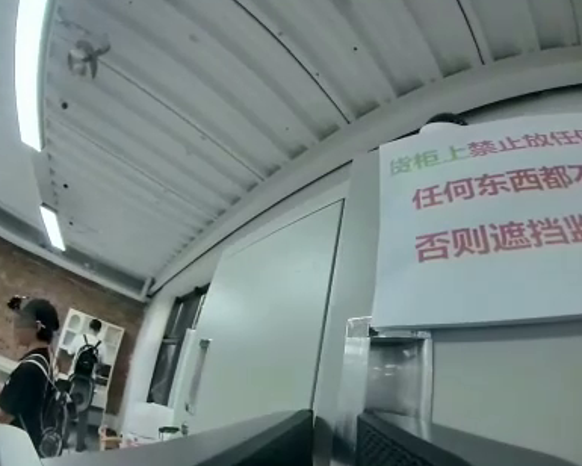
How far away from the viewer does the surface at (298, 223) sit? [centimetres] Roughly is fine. 27
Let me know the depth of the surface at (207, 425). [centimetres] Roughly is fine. 18
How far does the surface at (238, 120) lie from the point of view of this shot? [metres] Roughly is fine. 1.38
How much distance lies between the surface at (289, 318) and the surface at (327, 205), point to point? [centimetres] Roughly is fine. 12
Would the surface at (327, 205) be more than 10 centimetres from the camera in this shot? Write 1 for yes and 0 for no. 1
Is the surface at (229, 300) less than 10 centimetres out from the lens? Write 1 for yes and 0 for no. 0
